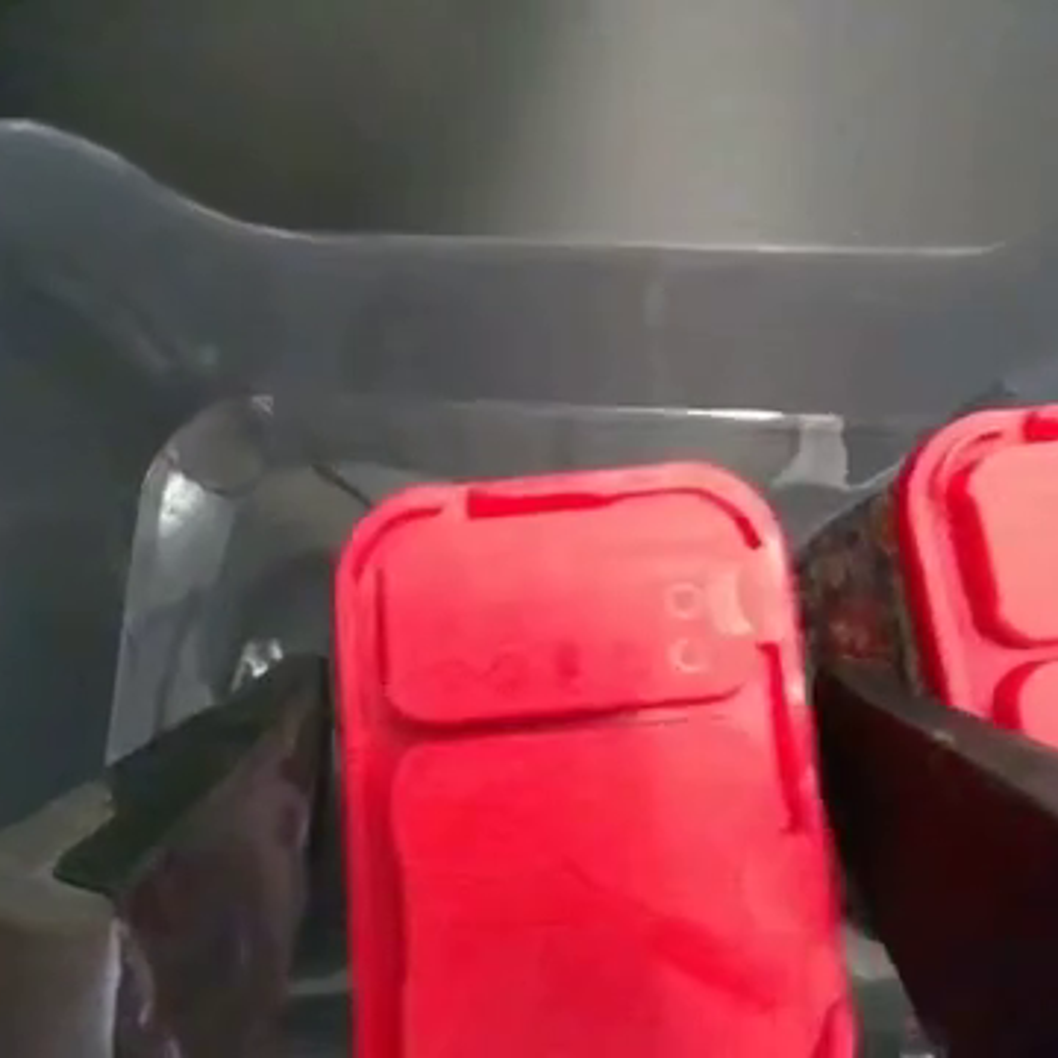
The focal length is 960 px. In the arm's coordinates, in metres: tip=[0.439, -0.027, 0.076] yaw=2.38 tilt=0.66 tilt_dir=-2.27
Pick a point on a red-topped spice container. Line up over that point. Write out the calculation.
Red-topped spice container: pixel (583, 733)
Where the gripper would land: (578, 700)
Error right in the picture ≈ -0.001 m
Error up in the picture ≈ -0.005 m
Picture right, in the arm's axes = (cos(yaw), sin(yaw)) = (cos(2.38), sin(2.38)) = (-0.724, 0.690)
Picture up, in the arm's axes = (-sin(yaw), cos(yaw)) = (-0.690, -0.724)
Move = error right × picture right + error up × picture up = -0.001 × (-0.724, 0.690) + (-0.005) × (-0.690, -0.724) = (0.004, 0.003) m
Goal = tip + move = (0.439, -0.027) + (0.004, 0.003) = (0.443, -0.024) m
Distance to move = √(0.004² + 0.003²) = 0.005 m
Lined up already (within 0.02 m)? 0.005 < 0.02, so yes
